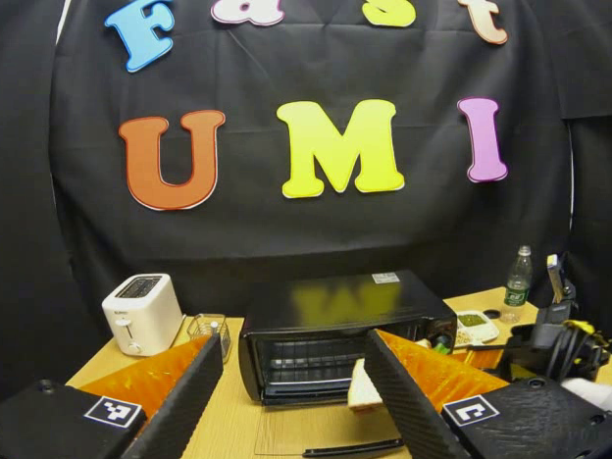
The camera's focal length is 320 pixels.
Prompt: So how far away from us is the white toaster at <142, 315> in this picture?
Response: 22.1 inches.

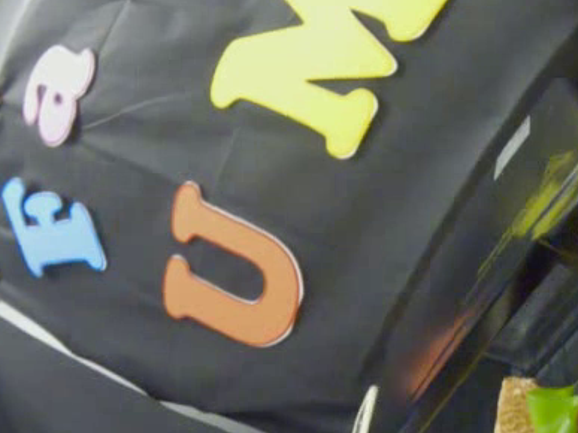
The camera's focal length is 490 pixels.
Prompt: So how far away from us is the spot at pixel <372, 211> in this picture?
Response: 27.0 inches.

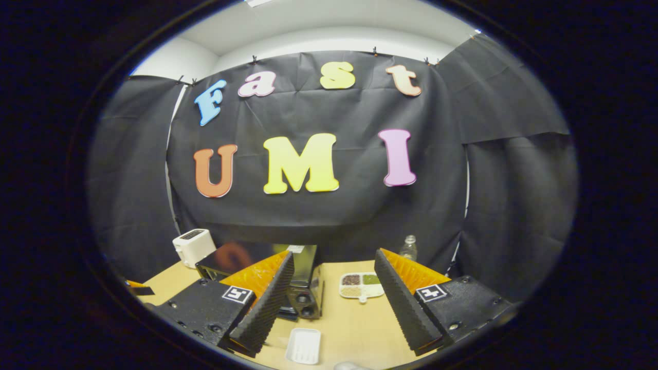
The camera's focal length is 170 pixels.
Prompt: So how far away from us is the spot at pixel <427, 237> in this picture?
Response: 27.8 inches.

